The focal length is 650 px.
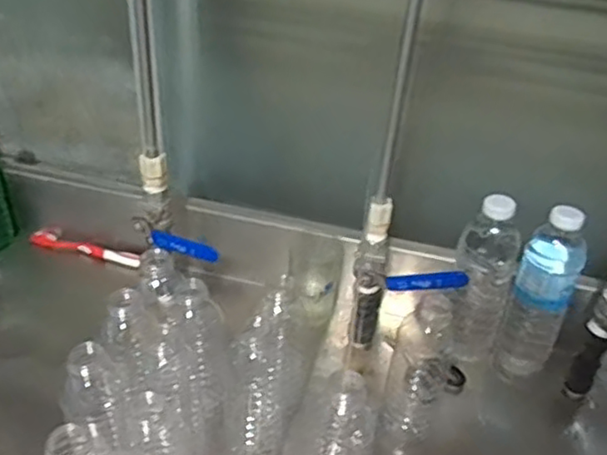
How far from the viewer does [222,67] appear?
2.809ft

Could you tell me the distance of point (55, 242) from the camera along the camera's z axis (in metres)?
0.896

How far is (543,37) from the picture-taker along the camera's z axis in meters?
0.888

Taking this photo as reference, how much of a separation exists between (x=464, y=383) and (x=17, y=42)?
2.476ft

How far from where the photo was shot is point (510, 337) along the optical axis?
2.337 feet

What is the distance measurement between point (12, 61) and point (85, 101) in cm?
12.0

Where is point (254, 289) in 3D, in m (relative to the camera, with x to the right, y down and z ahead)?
(-0.066, 0.083, 0.870)

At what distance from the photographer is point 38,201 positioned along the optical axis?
88.8cm

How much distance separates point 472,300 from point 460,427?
0.452ft

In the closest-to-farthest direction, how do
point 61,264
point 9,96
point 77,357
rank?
1. point 77,357
2. point 61,264
3. point 9,96

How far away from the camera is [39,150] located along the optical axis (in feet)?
3.334

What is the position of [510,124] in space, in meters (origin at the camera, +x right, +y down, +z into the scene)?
(0.303, -0.151, 0.949)

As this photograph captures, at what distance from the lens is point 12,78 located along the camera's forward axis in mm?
961

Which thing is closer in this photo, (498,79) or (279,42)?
(498,79)

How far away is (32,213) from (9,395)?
0.964 feet

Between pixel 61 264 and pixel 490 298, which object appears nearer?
pixel 490 298

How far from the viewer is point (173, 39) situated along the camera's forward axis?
820 millimetres

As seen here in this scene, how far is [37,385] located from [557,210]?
578 mm

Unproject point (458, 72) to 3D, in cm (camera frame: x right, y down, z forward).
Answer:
(22.0, -22.0, 92.6)

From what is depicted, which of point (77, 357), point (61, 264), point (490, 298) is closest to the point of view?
point (77, 357)

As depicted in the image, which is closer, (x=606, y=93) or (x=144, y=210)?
(x=144, y=210)

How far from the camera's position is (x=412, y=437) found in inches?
26.15

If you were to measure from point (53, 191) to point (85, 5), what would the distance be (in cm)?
24.7
